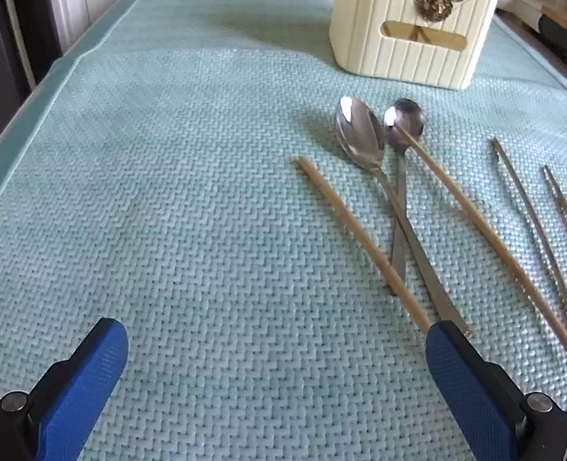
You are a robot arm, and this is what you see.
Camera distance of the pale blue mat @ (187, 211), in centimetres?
23.3 cm

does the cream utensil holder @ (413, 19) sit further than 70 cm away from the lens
No

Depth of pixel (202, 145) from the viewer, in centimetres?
27.4 cm

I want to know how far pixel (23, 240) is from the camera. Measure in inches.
8.1 in

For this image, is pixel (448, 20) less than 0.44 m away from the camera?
Yes

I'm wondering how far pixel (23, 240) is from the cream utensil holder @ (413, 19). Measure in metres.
0.381 m

